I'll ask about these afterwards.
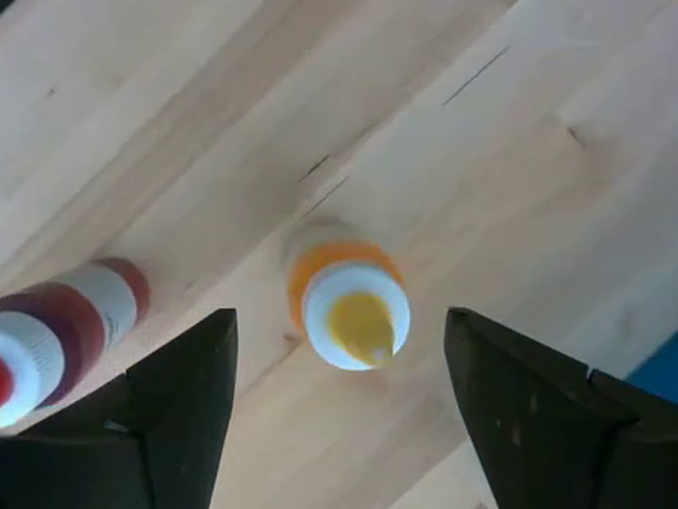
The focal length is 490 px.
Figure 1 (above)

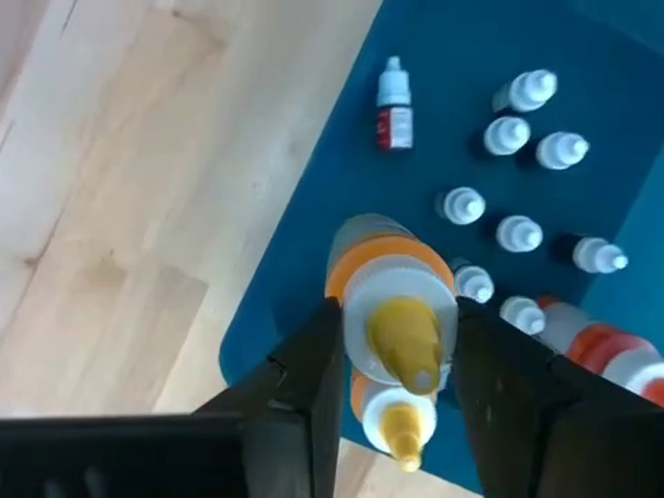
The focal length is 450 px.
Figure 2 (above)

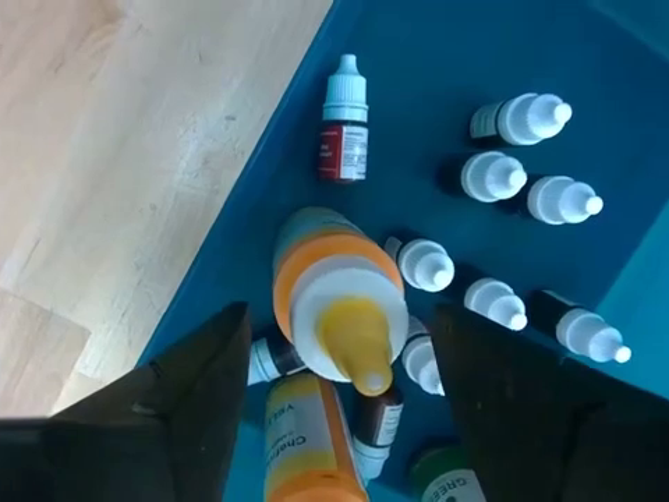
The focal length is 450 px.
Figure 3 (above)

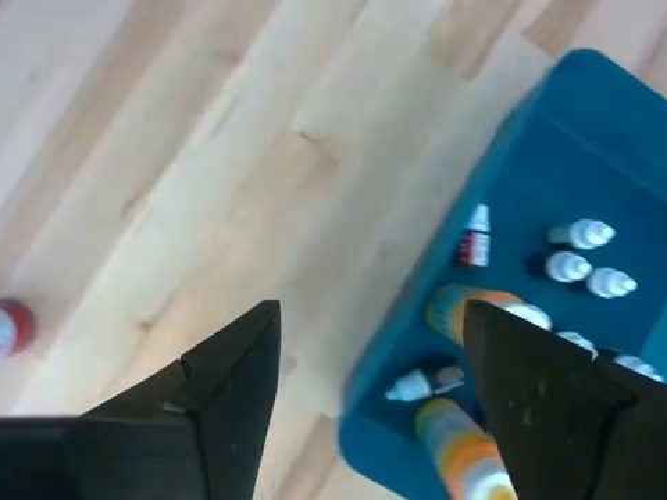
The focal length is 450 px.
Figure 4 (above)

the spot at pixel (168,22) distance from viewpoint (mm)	282
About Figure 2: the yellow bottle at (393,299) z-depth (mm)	100
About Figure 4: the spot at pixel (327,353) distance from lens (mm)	289
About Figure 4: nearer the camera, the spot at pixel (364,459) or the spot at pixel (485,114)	spot at pixel (364,459)
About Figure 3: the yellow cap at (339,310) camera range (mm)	102
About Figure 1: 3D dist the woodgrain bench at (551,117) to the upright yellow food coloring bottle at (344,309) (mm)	155
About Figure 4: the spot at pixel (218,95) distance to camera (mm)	285
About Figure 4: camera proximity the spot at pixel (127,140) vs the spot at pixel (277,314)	spot at pixel (277,314)
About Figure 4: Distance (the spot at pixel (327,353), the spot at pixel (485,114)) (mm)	189
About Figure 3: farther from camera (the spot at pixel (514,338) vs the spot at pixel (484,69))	spot at pixel (484,69)
